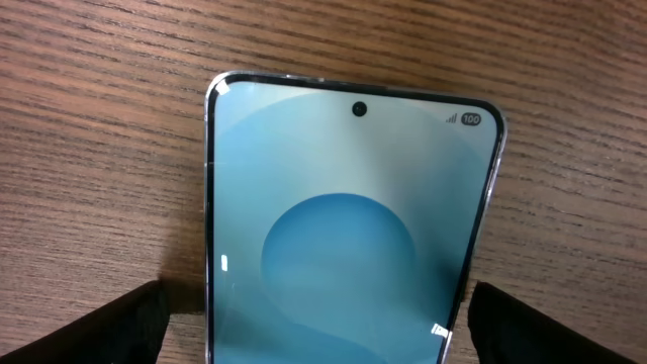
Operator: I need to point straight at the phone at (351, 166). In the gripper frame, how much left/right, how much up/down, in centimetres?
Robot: Right 0.8 centimetres and up 3.8 centimetres.
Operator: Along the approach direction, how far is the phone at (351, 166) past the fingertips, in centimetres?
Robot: 0.9 centimetres.
